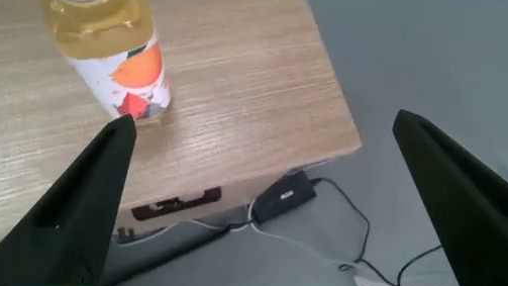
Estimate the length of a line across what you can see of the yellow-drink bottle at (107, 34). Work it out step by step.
Actual size ~ 5.8 cm
Opposite edges: (58, 47), (153, 22)
Size in pixels = sqrt((153 - 58)**2 + (47 - 22)**2) = 98 px
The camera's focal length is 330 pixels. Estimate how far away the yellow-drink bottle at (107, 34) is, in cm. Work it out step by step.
Depth = focal length * actual size / size in pixels = 330 * 5.8 / 98 = 19.5 cm
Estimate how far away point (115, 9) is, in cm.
18.2
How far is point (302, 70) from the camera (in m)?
0.37
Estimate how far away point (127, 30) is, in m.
0.19
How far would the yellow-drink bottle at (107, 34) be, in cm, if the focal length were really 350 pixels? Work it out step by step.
Depth = focal length * actual size / size in pixels = 350 * 5.8 / 98 = 20.7 cm
